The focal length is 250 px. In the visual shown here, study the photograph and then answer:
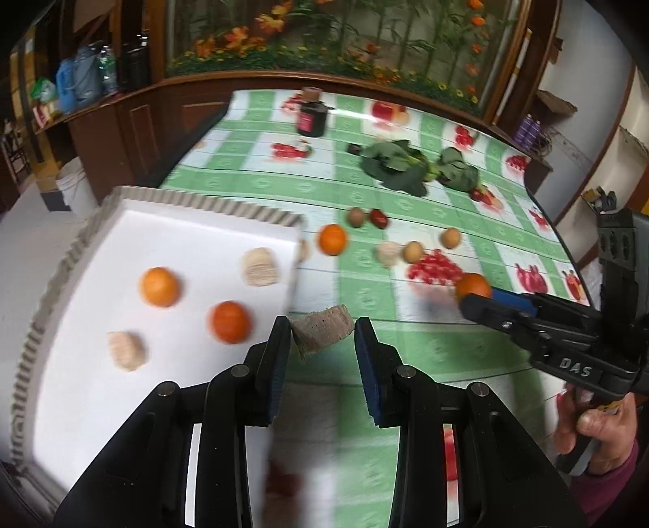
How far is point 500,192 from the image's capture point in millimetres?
449

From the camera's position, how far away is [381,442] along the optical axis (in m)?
0.15

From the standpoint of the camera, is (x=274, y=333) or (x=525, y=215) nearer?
(x=274, y=333)

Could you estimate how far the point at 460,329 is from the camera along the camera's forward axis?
0.733ft

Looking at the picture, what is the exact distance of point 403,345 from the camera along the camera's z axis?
0.21 metres

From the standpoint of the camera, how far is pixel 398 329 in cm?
21.6

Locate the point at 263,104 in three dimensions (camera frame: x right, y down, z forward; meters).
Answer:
(-0.130, -0.355, 0.462)

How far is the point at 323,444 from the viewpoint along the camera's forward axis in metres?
0.15

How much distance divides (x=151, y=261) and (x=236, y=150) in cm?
24.0

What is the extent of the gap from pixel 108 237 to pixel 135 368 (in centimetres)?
15.5

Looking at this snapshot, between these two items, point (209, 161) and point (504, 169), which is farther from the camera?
point (504, 169)

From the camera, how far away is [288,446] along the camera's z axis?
0.468 feet

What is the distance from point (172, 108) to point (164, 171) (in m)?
1.07

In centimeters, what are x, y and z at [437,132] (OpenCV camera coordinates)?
(27.2, -31.1, 48.0)

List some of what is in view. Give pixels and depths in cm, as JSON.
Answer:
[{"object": "tan cut fruit chunk", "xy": [322, 332], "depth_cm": 11.7}, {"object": "white tray", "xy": [194, 231], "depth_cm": 23.7}]

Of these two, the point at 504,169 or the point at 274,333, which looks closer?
the point at 274,333

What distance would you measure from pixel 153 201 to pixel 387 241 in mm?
258

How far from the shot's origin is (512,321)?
0.405ft
